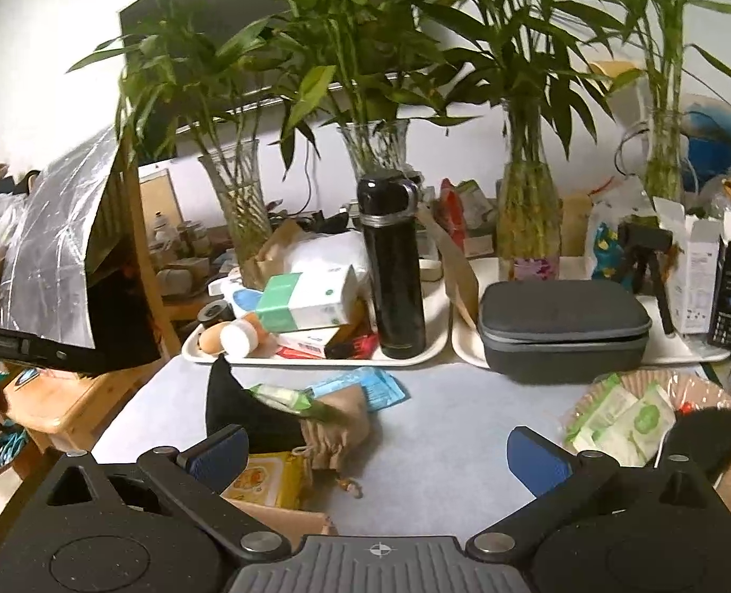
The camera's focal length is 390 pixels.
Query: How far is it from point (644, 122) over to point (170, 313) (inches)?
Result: 53.0 in
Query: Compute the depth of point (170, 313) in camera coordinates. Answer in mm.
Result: 974 mm
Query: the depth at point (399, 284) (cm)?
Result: 47.4 cm
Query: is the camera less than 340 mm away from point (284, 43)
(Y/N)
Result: N
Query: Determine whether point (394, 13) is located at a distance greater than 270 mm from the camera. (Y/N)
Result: Y
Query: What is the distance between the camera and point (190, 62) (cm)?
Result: 51.1 cm
